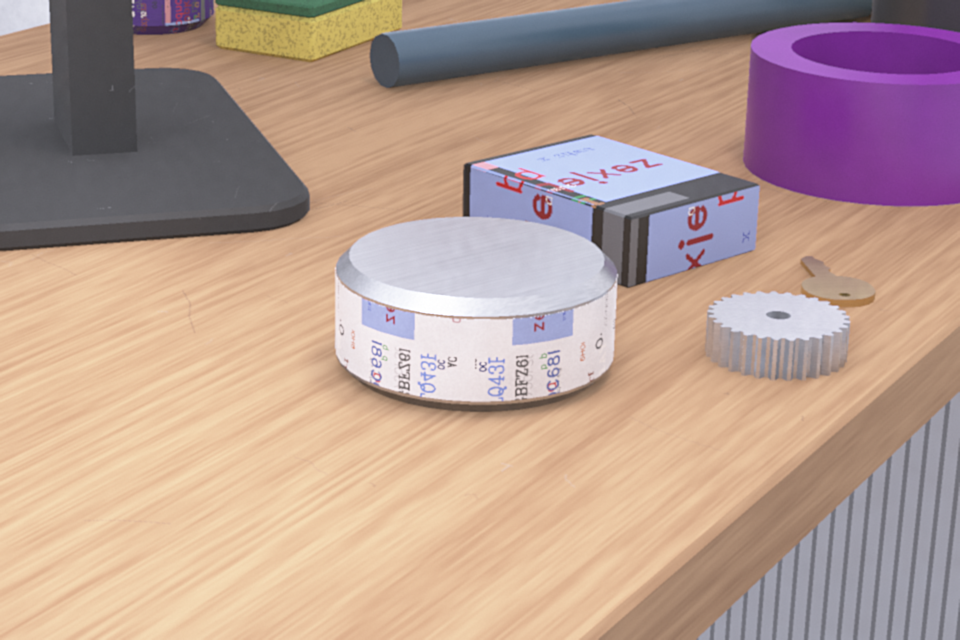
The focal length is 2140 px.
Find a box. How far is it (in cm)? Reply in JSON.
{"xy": [620, 203], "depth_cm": 73.0}
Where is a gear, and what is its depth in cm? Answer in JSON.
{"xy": [777, 336], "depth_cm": 64.6}
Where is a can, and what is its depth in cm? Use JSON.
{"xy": [475, 313], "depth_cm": 60.6}
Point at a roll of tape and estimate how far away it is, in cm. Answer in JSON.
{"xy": [856, 113], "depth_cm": 81.2}
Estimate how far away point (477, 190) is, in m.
0.77
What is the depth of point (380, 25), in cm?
106.8
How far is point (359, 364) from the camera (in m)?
0.63
